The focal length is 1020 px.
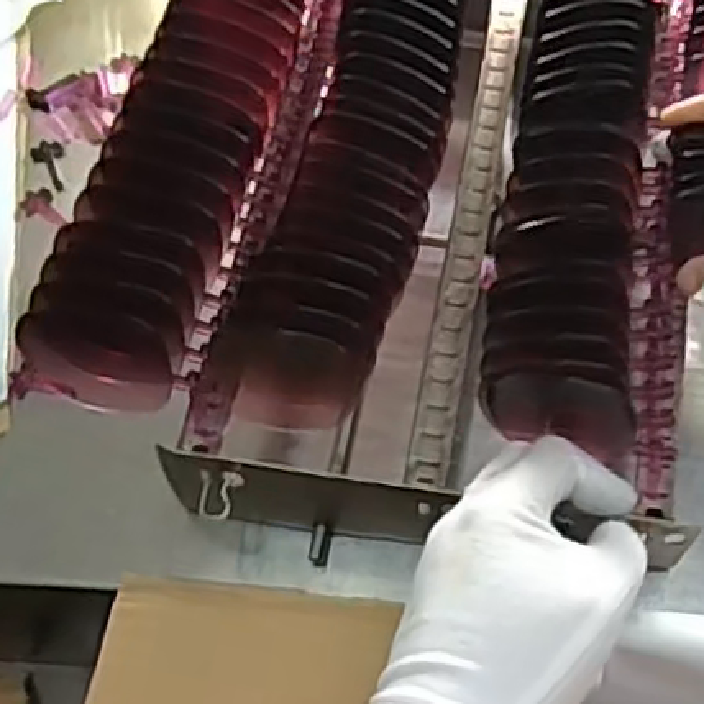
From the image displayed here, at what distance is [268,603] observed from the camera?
0.400 meters

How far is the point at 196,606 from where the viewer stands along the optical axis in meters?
0.391

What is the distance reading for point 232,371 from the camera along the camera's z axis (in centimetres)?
40.2

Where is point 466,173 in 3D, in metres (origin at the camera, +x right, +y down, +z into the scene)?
(0.052, -0.078, 0.457)

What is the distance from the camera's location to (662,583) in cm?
41.7

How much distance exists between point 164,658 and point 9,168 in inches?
11.27

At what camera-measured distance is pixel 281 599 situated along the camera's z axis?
15.81 inches

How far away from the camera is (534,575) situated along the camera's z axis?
30.8 cm

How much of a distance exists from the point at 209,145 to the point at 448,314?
113 mm

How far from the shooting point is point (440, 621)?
0.313 m

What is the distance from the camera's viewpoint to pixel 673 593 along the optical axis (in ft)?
1.347

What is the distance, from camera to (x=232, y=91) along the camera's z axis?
0.422 meters

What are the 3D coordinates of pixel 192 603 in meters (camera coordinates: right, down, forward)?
(-0.060, 0.097, 0.392)

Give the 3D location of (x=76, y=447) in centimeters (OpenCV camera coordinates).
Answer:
(-12.2, 4.5, 47.6)

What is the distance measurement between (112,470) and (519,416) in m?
0.193

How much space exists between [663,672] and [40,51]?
1.532 ft

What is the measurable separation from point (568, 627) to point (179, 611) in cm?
15.8
